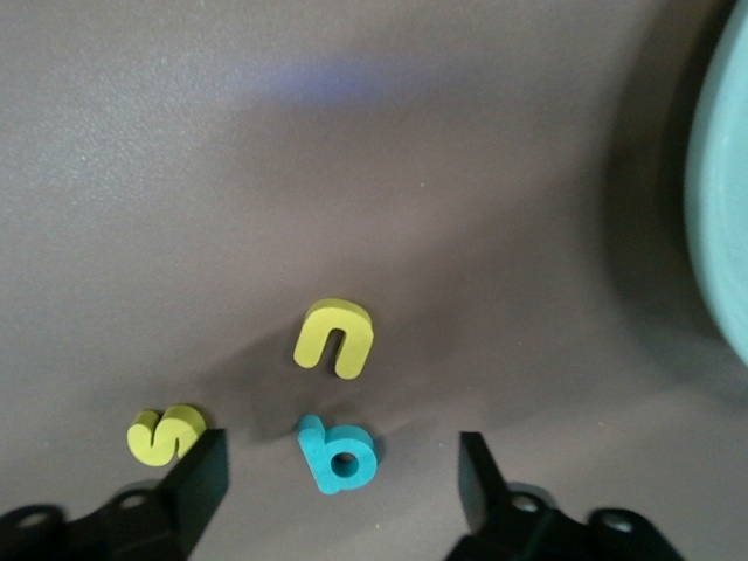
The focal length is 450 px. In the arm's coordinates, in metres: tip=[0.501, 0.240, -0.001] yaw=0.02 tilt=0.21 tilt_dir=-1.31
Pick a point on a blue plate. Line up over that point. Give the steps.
Blue plate: pixel (718, 149)
Spot straight below the gripper: (347, 446)
Error right in the picture ≈ 0.097 m
Error up in the picture ≈ 0.103 m
Picture right, in the arm's axes = (cos(yaw), sin(yaw)) = (cos(0.02), sin(0.02)) = (1.000, 0.020)
Picture up, in the arm's axes = (-sin(yaw), cos(yaw)) = (-0.020, 1.000)
Move = error right × picture right + error up × picture up = 0.097 × (1.000, 0.020) + 0.103 × (-0.020, 1.000) = (0.095, 0.105) m
New position = tip + move = (0.501, 0.240) + (0.095, 0.105) = (0.596, 0.345) m
Length of the move = √(0.095² + 0.105²) = 0.142 m
Lined up to begin with (within 0.02 m)? 0.142 ≥ 0.02, so no
